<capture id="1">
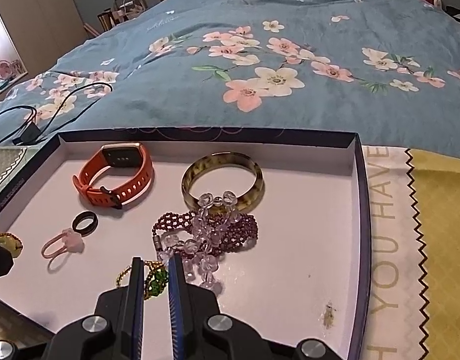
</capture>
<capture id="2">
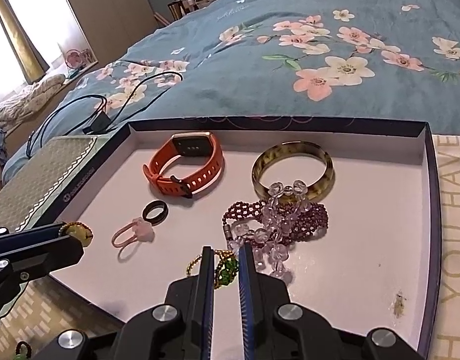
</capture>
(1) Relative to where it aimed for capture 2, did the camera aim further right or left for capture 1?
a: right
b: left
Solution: a: right
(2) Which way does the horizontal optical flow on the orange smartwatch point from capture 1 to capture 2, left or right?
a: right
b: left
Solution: a: right
